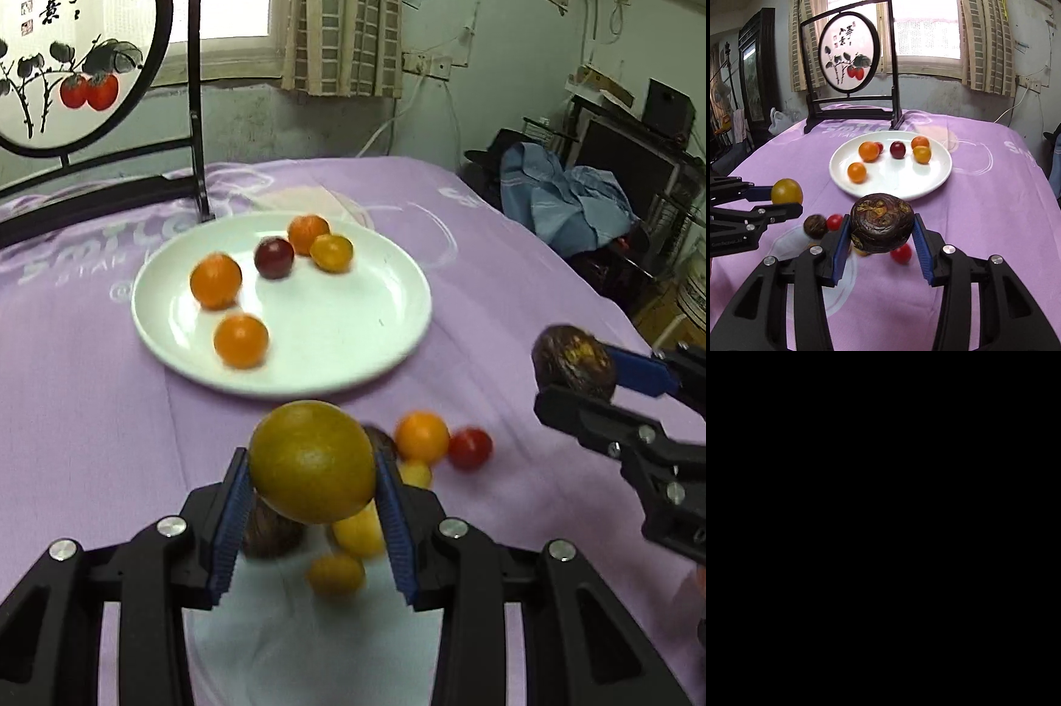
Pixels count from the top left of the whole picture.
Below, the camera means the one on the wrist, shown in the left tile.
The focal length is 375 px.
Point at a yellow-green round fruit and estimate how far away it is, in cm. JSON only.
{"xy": [311, 460], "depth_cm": 9.9}
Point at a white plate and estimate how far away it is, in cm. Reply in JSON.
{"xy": [372, 341], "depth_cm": 29.8}
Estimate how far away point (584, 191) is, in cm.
87.3
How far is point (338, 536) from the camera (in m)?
0.179
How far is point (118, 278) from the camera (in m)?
0.334
